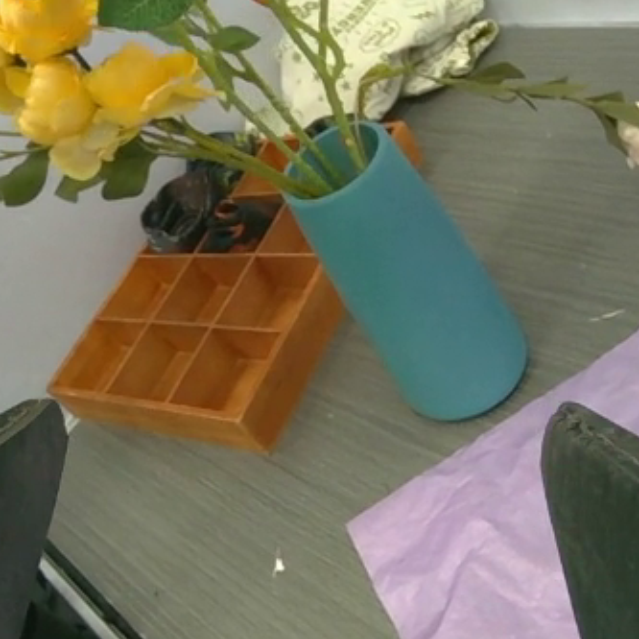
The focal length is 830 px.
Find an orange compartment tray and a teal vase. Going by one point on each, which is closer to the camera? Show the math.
Orange compartment tray: pixel (200, 348), depth ≈ 71.8 cm
Teal vase: pixel (403, 267), depth ≈ 49.4 cm
Depths: 49.4 < 71.8
Closer: teal vase
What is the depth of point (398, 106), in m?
0.905
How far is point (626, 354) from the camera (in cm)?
55.7
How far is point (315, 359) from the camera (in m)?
0.702
